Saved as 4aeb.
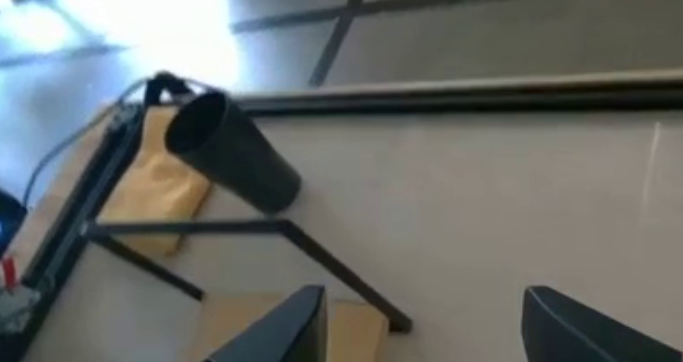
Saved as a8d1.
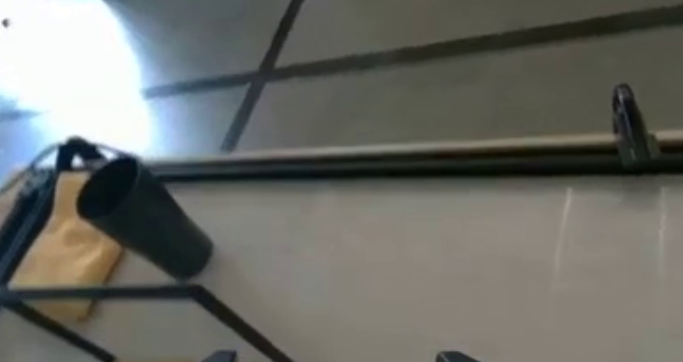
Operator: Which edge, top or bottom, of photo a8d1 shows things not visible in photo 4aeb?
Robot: top
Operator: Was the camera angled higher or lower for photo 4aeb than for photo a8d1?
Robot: lower
